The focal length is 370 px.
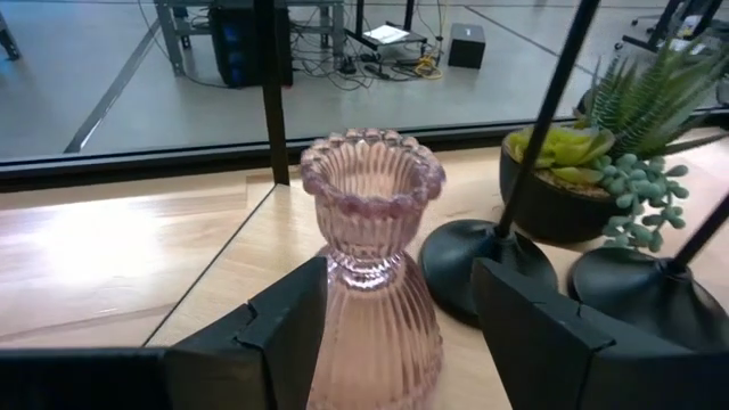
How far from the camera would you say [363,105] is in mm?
2466

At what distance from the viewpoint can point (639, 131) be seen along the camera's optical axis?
23.6 cm

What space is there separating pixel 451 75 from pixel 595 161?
298.9 cm

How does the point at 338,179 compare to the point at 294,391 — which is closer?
the point at 294,391

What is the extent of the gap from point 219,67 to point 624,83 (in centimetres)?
281.3

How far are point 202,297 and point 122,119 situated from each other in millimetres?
2356

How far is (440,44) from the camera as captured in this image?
11.211 feet

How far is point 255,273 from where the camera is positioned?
0.19 meters

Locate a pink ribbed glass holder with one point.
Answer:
[376, 285]

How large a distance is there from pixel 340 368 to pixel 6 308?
0.721ft

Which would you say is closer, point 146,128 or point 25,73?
point 146,128

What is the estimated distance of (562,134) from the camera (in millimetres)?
245

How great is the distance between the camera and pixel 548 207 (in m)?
0.25

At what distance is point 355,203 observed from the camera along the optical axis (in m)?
0.10

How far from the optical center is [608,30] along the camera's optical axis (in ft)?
12.67

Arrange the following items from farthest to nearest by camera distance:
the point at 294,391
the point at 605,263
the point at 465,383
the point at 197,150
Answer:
1. the point at 197,150
2. the point at 605,263
3. the point at 465,383
4. the point at 294,391

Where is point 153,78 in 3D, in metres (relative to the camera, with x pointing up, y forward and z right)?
(0.897, 2.510, -1.475)

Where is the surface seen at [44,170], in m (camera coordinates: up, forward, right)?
(0.030, 0.290, -0.256)
